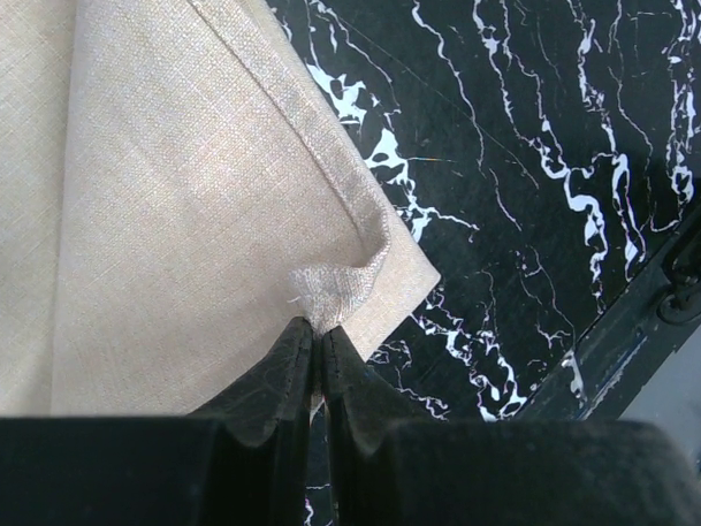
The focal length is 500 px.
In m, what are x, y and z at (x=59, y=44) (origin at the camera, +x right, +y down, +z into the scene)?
(-0.108, -0.081, 0.177)

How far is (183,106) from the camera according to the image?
200 millimetres

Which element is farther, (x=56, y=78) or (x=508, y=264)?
(x=508, y=264)

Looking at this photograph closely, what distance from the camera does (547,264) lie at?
0.360 metres

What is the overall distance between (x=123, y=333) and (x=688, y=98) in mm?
434

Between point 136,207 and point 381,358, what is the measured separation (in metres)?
0.169

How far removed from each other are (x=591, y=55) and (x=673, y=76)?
3.90 inches

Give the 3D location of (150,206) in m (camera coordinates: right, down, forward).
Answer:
(-0.084, -0.024, 0.204)

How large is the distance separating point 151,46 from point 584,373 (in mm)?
403

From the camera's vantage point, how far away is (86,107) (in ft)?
0.602

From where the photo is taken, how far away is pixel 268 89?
0.214m

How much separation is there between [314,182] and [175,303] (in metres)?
0.085

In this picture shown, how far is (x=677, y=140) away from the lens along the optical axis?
15.90 inches

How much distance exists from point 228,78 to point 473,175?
0.521 feet

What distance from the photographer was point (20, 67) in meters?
0.172

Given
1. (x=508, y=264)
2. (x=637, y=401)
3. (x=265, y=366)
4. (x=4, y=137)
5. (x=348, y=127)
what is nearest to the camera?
(x=265, y=366)

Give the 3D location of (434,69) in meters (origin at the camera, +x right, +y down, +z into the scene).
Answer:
(0.044, -0.103, 0.267)

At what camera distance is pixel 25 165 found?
0.181 meters

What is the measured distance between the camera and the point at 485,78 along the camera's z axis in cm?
28.7

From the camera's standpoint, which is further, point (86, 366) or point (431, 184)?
point (431, 184)

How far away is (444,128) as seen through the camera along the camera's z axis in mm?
281

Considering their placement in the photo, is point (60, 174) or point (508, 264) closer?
point (60, 174)

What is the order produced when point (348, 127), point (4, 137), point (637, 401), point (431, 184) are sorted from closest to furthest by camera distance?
1. point (4, 137)
2. point (348, 127)
3. point (431, 184)
4. point (637, 401)
